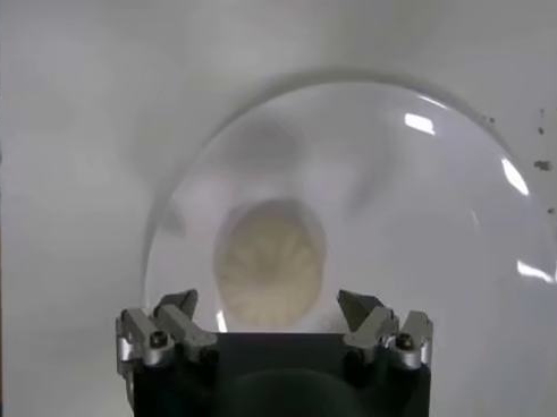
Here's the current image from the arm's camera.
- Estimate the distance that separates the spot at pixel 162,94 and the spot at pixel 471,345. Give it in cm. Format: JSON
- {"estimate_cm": 31.5}
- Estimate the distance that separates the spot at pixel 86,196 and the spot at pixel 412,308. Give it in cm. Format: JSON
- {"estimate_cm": 27.0}
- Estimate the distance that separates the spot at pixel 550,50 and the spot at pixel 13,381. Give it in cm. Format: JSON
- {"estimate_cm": 50.4}
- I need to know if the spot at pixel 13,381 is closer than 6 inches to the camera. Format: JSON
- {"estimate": false}
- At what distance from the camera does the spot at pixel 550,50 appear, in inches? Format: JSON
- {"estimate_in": 12.7}
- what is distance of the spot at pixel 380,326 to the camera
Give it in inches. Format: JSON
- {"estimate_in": 6.7}
